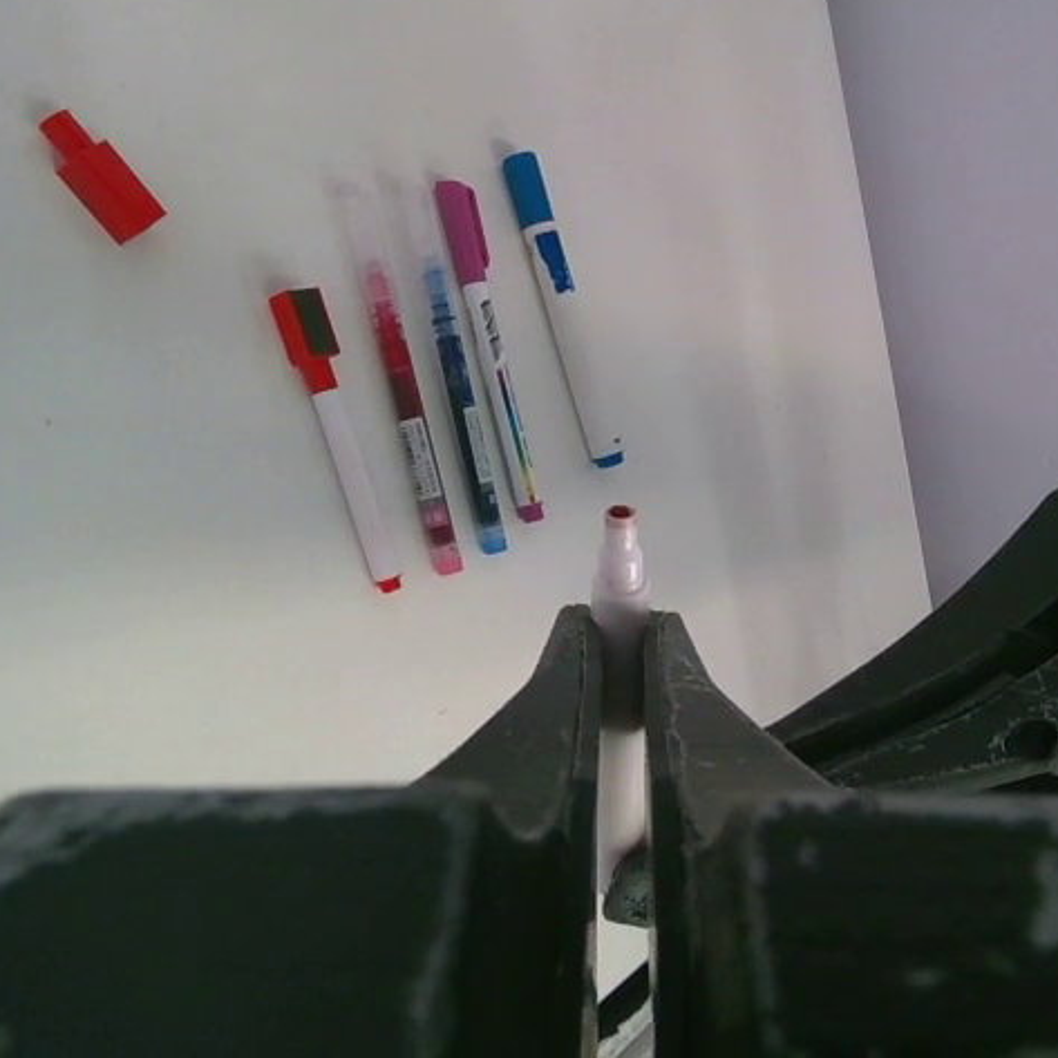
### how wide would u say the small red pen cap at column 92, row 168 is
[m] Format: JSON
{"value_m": 0.016}

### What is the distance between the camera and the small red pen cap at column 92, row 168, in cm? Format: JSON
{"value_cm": 23.4}

